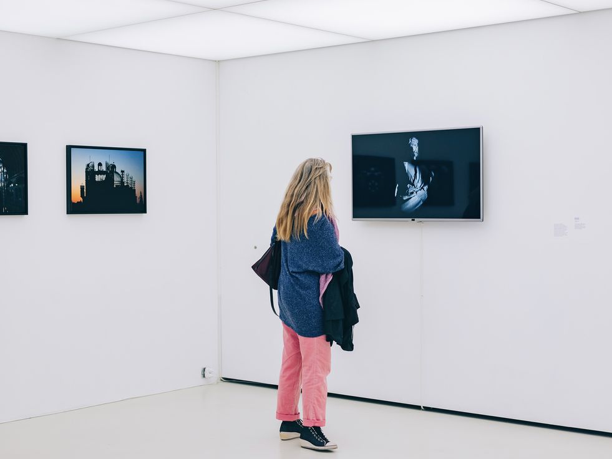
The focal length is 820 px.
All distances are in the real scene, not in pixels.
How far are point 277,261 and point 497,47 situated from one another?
1.95 m

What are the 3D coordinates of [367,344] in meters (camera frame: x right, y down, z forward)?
(0.43, 0.80, 5.77)

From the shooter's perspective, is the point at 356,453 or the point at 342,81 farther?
the point at 342,81

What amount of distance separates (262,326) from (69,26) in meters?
2.61

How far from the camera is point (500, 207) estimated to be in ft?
17.0

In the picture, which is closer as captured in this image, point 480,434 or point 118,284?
point 480,434

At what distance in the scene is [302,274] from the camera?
15.0ft

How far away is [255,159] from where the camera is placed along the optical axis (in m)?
6.34

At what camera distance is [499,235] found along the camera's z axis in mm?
5210

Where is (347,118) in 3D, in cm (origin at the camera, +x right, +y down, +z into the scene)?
(29, -79, 586)

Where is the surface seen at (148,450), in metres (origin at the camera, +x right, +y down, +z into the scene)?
(-0.89, 1.25, 4.65)

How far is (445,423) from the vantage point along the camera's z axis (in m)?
5.18

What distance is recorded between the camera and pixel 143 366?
6054 millimetres

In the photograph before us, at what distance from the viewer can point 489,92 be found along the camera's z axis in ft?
17.1

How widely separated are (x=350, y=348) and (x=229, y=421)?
1200mm

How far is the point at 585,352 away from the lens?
4885 mm

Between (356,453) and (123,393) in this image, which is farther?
(123,393)

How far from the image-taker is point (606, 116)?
480cm

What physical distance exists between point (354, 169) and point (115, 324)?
2.02 metres

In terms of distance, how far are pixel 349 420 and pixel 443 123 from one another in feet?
6.62

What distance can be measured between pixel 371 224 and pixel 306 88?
114 centimetres
